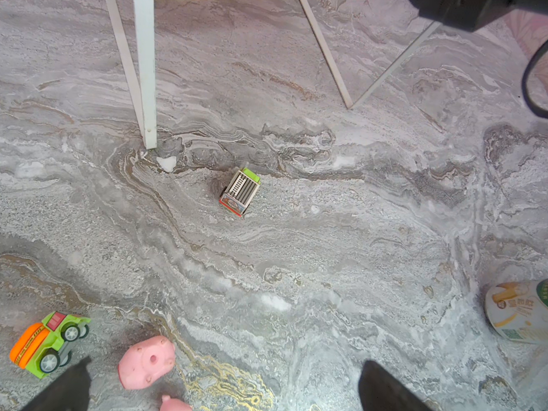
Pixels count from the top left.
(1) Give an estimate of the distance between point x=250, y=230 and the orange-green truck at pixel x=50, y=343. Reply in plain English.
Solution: As the crow flies, point x=250, y=230 to the orange-green truck at pixel x=50, y=343 is 0.201 metres.
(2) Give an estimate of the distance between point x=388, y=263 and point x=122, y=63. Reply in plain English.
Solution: As the crow flies, point x=388, y=263 to point x=122, y=63 is 0.385 metres.
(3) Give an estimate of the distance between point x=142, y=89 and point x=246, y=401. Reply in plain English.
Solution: As the crow flies, point x=142, y=89 to point x=246, y=401 is 0.269 metres.
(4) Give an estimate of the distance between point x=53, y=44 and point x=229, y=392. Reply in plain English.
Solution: As the crow flies, point x=53, y=44 to point x=229, y=392 is 0.389 metres.
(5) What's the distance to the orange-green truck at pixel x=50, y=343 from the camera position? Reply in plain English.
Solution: The orange-green truck at pixel x=50, y=343 lies at roughly 0.178 metres from the camera.
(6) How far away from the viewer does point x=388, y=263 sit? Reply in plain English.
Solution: Point x=388, y=263 appears at a camera distance of 0.363 metres.
